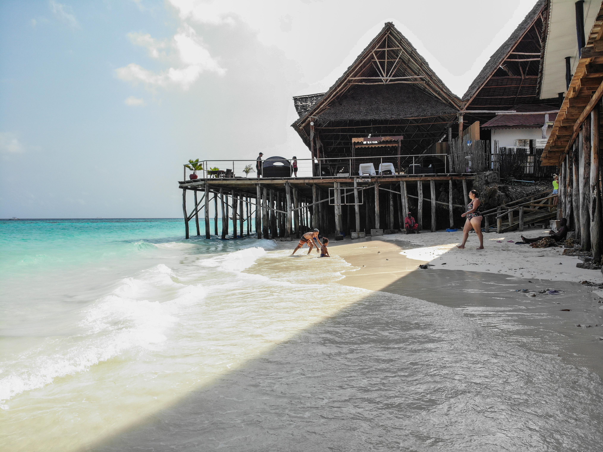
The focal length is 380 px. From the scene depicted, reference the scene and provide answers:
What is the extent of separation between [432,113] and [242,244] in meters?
9.98

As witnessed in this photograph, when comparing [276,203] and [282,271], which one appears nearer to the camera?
[282,271]

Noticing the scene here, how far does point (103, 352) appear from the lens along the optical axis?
10.5ft

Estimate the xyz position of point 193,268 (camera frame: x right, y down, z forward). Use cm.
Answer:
(-275, 107, 974)

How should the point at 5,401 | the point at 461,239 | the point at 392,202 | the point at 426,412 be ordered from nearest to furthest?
the point at 426,412
the point at 5,401
the point at 461,239
the point at 392,202

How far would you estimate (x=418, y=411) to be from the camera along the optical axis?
1.98 metres

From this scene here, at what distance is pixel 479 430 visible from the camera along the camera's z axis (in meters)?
1.79

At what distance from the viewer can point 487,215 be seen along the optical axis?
1294cm

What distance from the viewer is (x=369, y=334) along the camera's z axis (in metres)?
3.27

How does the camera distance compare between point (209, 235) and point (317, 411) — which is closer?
point (317, 411)

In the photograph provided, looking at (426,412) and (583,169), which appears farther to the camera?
(583,169)

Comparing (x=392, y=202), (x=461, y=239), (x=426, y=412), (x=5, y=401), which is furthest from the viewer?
(x=392, y=202)

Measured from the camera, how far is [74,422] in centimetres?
214

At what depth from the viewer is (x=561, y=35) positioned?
9.05 meters

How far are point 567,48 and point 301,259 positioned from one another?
27.8ft

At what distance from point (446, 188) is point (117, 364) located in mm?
17016

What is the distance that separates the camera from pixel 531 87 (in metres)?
16.6

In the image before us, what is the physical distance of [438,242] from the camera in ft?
37.7

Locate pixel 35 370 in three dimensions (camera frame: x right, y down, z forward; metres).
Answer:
(-2.04, 1.11, 2.94)

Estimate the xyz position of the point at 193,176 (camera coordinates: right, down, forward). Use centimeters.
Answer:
(-502, -231, 1780)

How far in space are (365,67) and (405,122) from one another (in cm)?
355

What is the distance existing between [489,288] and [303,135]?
15.9 metres

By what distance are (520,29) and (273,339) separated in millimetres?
17570
